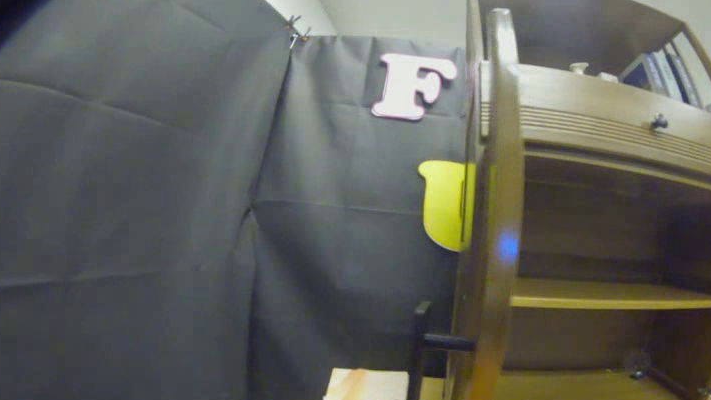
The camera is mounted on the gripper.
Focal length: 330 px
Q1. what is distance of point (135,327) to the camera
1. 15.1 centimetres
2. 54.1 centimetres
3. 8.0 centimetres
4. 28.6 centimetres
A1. 2. 54.1 centimetres

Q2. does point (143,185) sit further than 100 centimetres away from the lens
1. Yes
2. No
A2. 2. No

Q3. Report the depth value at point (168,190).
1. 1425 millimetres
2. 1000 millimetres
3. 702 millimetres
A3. 3. 702 millimetres

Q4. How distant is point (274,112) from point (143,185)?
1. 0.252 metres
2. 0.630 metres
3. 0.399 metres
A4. 2. 0.630 metres

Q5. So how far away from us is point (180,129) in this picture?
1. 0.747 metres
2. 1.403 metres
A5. 1. 0.747 metres

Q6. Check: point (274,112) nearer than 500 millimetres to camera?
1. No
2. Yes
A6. 1. No

